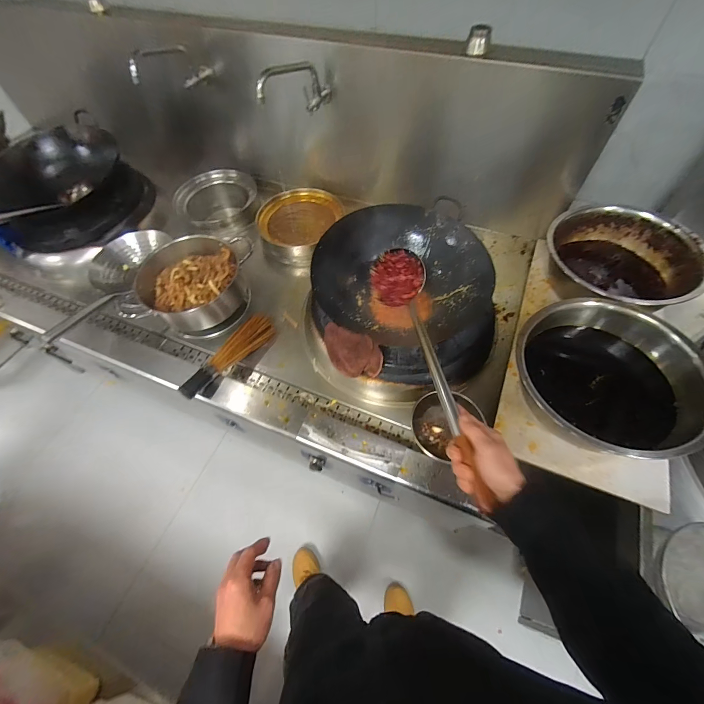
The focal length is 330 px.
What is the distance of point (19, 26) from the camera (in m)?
1.338

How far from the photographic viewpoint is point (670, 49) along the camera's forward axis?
967 millimetres

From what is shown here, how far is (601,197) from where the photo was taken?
1.348 m

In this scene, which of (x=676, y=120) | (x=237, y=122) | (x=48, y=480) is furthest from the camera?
(x=48, y=480)

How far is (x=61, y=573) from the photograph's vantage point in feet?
4.499

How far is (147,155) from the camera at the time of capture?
170.2 cm

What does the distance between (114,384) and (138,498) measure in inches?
22.44

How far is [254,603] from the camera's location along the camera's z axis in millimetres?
411

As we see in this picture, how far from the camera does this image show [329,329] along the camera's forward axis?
71.3 cm

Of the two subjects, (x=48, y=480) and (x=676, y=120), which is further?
(x=48, y=480)

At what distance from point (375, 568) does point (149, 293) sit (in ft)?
4.117

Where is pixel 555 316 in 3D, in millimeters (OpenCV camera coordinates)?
(433, -76, 709)

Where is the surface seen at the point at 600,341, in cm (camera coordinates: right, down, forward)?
(63.0, -2.7, 84.6)

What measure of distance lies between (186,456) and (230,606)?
133.1cm

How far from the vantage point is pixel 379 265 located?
0.707 meters

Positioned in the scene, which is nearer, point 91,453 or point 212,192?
point 212,192

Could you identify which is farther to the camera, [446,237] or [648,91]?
[648,91]

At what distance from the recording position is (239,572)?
423 mm

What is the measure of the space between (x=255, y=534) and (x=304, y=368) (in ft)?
3.226

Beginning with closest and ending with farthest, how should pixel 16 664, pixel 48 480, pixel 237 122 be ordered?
pixel 16 664 < pixel 237 122 < pixel 48 480

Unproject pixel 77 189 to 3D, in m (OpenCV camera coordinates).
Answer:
(-0.965, -0.570, 1.174)

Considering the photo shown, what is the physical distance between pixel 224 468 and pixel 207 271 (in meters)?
0.980

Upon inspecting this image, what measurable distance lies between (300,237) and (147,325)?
0.566 m
